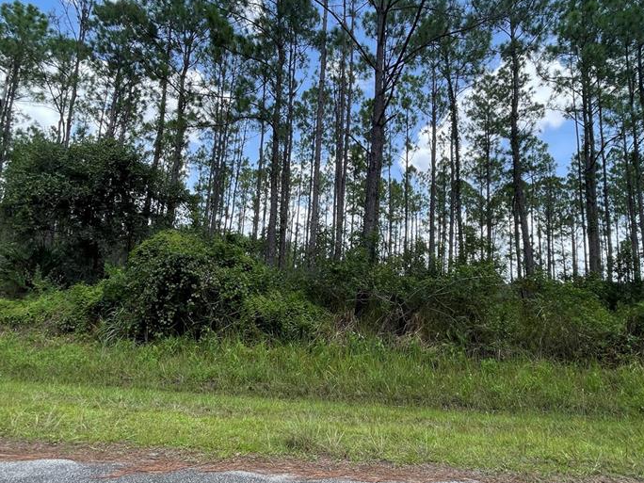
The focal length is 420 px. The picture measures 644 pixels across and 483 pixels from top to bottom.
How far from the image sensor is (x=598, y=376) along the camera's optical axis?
6368 millimetres

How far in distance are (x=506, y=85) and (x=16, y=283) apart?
2042cm

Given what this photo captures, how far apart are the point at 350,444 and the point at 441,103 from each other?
2185 cm

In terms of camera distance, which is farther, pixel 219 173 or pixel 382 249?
pixel 219 173

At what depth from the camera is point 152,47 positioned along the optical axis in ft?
57.5

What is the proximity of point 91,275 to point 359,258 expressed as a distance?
8252 mm

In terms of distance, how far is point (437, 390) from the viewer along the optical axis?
605 centimetres

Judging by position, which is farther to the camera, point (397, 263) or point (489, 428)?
point (397, 263)

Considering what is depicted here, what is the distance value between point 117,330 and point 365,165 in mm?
15882

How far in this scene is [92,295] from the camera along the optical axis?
9520mm

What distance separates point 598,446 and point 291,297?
21.8ft

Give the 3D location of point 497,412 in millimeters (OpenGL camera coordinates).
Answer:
(2246, -2173, -5328)

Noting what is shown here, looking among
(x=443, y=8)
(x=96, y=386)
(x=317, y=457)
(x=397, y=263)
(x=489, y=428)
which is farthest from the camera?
(x=443, y=8)

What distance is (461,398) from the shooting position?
5792 mm

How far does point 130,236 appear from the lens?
13.4 meters

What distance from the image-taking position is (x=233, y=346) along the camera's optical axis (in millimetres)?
7896

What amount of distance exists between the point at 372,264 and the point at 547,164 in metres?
21.8

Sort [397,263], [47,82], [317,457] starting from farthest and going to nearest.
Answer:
[47,82]
[397,263]
[317,457]

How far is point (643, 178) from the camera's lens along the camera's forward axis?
1956 cm

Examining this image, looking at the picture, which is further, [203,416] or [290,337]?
[290,337]

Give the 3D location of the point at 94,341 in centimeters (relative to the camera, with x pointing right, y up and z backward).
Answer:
(-428, -188, -834)

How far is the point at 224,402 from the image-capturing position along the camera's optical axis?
5244 millimetres

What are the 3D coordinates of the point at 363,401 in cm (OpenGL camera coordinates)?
(58, -216, -577)
